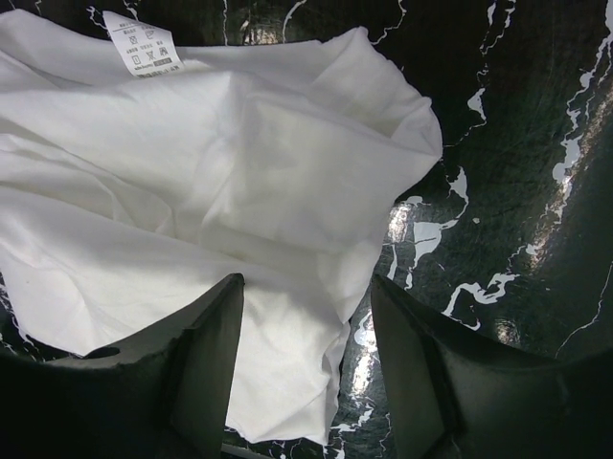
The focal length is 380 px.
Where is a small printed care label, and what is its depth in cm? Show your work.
Pixel: (142, 44)
Opposite edges: (116, 49), (168, 30)
Span in the image = sqrt((168 - 116)**2 + (49 - 30)**2) = 55 px
True span ~ 2.3 cm
Depth = focal length * true span / span in the image = 380 * 2.3 / 55 = 15.9 cm
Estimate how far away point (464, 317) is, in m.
0.195
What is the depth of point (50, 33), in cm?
16.6
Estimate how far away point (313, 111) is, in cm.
12.8
